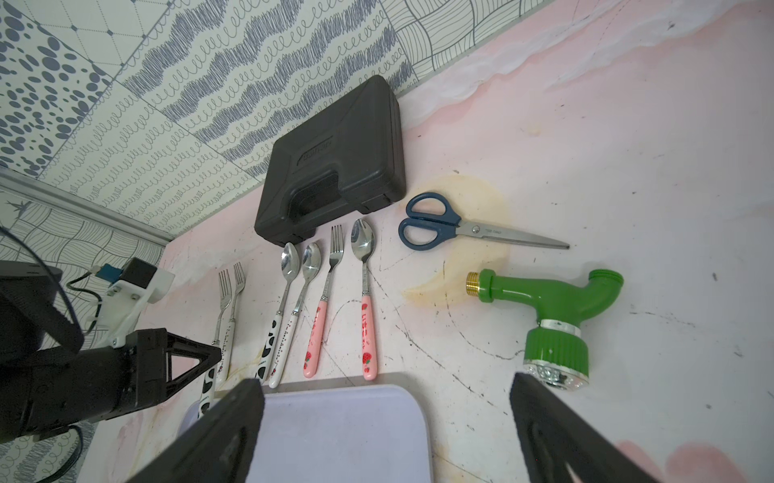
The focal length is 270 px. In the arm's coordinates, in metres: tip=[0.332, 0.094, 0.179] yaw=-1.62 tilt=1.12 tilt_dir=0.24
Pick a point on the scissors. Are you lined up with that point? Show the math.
Scissors: pixel (447, 223)
Spot straight below the gripper: (490, 411)
Offset right in the image ≈ -0.009 m
Offset up in the image ≈ 0.164 m
Image right, in the arm's axes = (cos(yaw), sin(yaw)) = (cos(-1.62), sin(-1.62)) = (-0.049, -0.999)
Image up, in the arm's axes = (-sin(yaw), cos(yaw)) = (0.999, -0.049)
Move = offset right × image right + offset up × image up = -0.009 × (-0.049, -0.999) + 0.164 × (0.999, -0.049) = (0.164, 0.001) m
New position = tip + move = (0.332, 0.094) + (0.164, 0.001) = (0.496, 0.095) m
Length of the move = √(0.164² + 0.001²) = 0.164 m
Lined up (within 0.02 m)? 0.164 ≥ 0.02, so no
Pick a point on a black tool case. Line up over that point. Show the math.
Black tool case: pixel (337, 172)
Spot straight below the gripper: (490, 411)
Offset right in the image ≈ -0.126 m
Offset up in the image ≈ 0.248 m
Image right, in the arm's axes = (cos(yaw), sin(yaw)) = (cos(-1.62), sin(-1.62)) = (-0.049, -0.999)
Image up, in the arm's axes = (-sin(yaw), cos(yaw)) = (0.999, -0.049)
Move = offset right × image right + offset up × image up = -0.126 × (-0.049, -0.999) + 0.248 × (0.999, -0.049) = (0.254, 0.114) m
New position = tip + move = (0.332, 0.094) + (0.254, 0.114) = (0.586, 0.208) m
Length of the move = √(0.254² + 0.114²) = 0.278 m
Lined up before moving (within 0.02 m)? 0.278 ≥ 0.02, so no
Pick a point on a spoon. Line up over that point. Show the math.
Spoon: pixel (313, 260)
Spot straight below the gripper: (490, 411)
Offset right in the image ≈ -0.203 m
Offset up in the image ≈ 0.173 m
Image right, in the arm's axes = (cos(yaw), sin(yaw)) = (cos(-1.62), sin(-1.62)) = (-0.049, -0.999)
Image up, in the arm's axes = (-sin(yaw), cos(yaw)) = (0.999, -0.049)
Move = offset right × image right + offset up × image up = -0.203 × (-0.049, -0.999) + 0.173 × (0.999, -0.049) = (0.183, 0.194) m
New position = tip + move = (0.332, 0.094) + (0.183, 0.194) = (0.515, 0.288) m
Length of the move = √(0.183² + 0.194²) = 0.267 m
Lined up before moving (within 0.02 m)? 0.267 ≥ 0.02, so no
